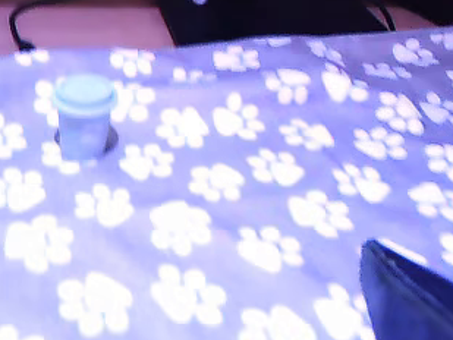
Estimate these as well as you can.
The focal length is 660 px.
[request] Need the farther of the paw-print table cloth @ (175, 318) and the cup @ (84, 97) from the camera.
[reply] The cup
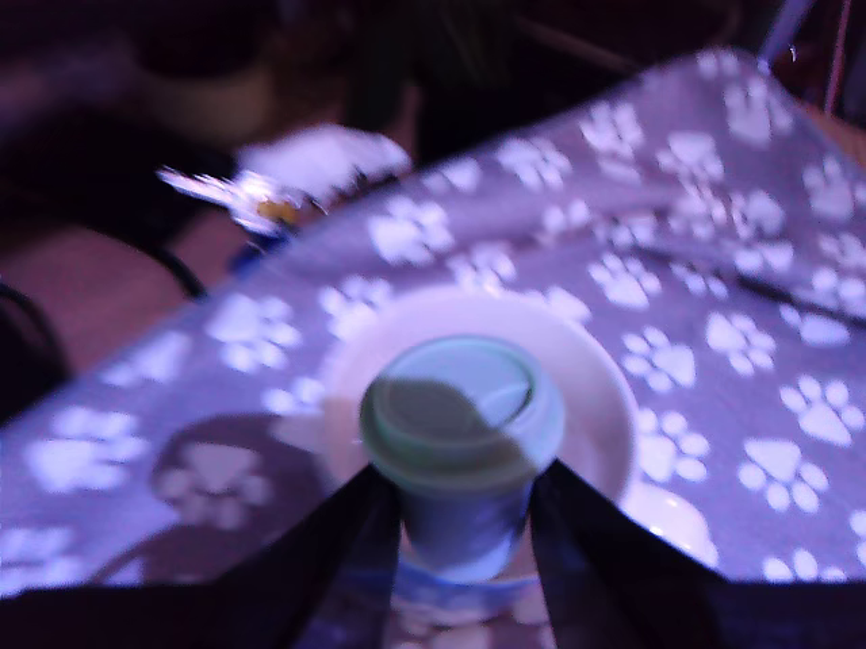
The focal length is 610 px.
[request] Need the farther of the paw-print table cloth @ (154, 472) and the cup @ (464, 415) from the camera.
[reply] The paw-print table cloth
